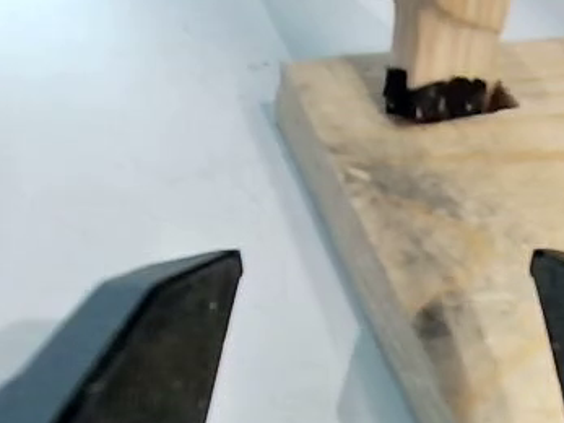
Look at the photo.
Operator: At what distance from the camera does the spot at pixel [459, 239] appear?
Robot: 0.12 m
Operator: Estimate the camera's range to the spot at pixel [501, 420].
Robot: 0.10 m
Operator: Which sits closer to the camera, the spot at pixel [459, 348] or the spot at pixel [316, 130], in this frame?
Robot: the spot at pixel [459, 348]
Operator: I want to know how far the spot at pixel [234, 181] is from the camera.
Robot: 0.15 m
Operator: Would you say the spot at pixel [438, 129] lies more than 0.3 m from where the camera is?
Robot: no
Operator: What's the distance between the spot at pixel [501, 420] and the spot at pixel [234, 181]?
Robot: 0.10 m
